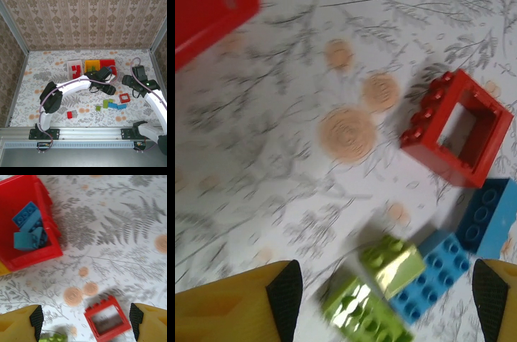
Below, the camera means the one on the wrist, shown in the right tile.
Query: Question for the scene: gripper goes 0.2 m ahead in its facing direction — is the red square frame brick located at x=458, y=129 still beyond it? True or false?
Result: false
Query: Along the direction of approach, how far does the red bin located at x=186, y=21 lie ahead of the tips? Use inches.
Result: About 3.0 in, forward only.
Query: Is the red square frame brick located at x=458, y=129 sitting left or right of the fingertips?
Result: It's right for the red square frame brick located at x=458, y=129.
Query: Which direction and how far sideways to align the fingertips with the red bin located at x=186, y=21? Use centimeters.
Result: That's 9.3 cm left.
